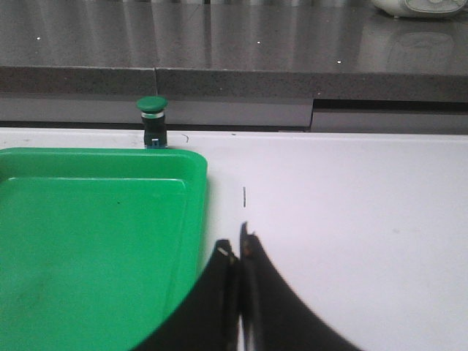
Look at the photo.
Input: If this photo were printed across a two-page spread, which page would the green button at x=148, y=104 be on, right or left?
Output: left
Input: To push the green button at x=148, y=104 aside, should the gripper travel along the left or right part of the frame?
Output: left
